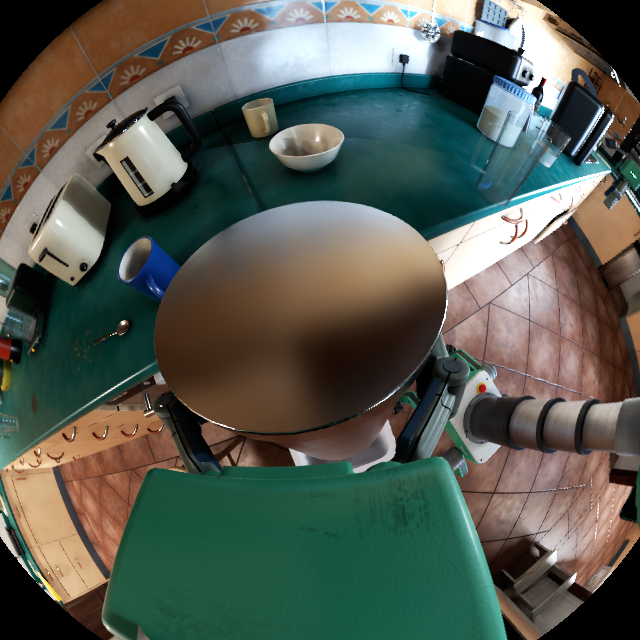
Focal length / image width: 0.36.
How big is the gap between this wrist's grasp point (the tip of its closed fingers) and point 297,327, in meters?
0.05

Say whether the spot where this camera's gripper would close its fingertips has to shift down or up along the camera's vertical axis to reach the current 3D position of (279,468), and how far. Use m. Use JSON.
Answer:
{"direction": "down", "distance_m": 0.017}

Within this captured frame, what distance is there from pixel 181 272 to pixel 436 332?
0.395 feet

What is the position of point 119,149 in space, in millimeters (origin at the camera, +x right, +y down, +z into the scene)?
(-376, -320, 233)

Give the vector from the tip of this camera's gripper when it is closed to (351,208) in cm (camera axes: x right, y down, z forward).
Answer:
(2.6, -7.9, -0.7)

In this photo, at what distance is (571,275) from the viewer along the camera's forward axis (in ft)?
3.82

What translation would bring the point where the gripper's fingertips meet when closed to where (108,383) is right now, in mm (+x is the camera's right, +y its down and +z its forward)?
(-385, 101, 169)

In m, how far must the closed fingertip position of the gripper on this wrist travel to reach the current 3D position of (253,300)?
0.05

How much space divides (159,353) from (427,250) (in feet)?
0.39

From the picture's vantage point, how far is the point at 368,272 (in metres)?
0.09

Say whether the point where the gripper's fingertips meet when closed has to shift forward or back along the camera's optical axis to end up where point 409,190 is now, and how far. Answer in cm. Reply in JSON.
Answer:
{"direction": "forward", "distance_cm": 23.0}

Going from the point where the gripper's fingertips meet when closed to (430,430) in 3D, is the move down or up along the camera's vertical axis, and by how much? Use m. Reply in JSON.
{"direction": "down", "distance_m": 0.018}

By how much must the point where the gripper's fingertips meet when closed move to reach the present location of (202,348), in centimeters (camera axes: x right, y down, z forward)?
(-3.3, -0.7, -5.1)

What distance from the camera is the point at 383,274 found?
83mm

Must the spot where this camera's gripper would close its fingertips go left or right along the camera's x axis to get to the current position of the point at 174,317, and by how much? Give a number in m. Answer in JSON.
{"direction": "left", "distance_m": 0.054}

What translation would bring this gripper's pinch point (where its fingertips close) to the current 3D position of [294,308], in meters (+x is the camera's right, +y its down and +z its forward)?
(0.000, -0.021, -0.046)

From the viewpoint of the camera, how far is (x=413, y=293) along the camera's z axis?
7.6 centimetres

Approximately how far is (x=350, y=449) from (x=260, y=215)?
0.549 ft

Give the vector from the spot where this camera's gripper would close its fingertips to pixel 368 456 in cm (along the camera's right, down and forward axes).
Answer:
(14.3, 36.3, 43.7)

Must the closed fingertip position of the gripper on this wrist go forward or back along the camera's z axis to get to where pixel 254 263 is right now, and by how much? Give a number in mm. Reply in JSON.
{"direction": "back", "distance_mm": 27}
